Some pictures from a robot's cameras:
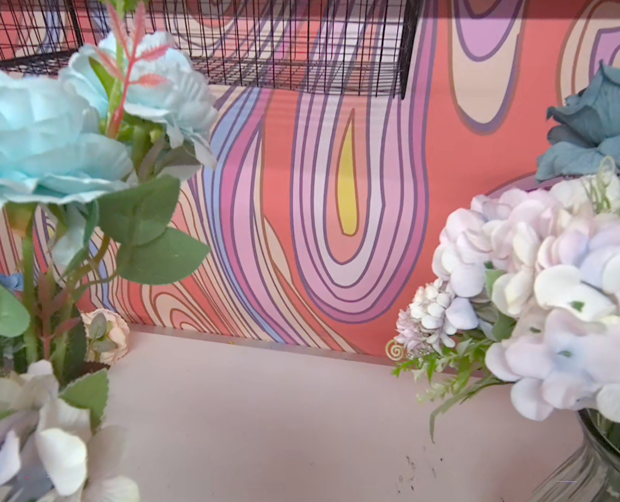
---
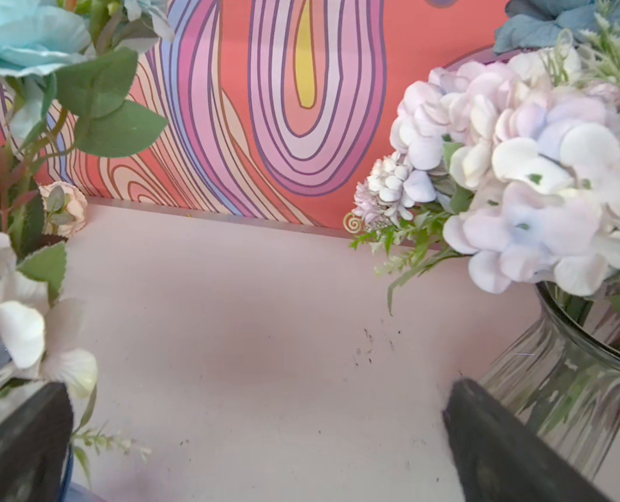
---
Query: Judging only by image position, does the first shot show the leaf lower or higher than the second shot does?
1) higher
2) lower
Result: 2
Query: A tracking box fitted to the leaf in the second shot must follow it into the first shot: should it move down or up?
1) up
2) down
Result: 2
